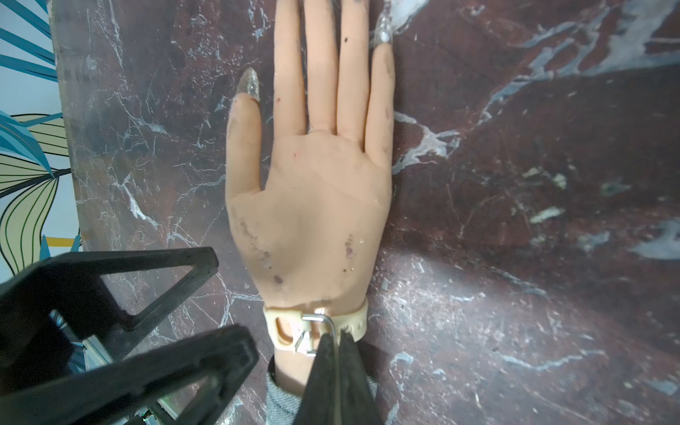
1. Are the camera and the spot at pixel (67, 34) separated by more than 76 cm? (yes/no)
No
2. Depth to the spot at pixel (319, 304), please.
Around 11.5 cm
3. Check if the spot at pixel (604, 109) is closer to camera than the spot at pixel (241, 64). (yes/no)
Yes
